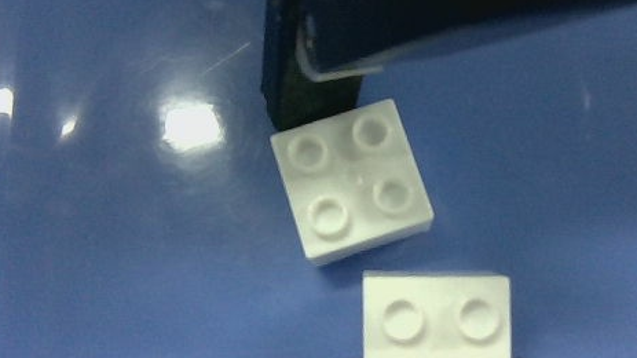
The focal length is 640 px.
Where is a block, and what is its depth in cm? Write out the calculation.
Location: (347, 164)
Edge pixels: (333, 117), (373, 246)
Apparent span = √((373 − 333)² + (246 − 117)²) = 135 px
Real span ≈ 3.2 cm
Distance from the camera = focal length × real span / apparent span = 640 × 3.2 / 135 = 15.2 cm
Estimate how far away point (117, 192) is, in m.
0.171
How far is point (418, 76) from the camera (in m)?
0.178
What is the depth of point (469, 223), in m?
0.169
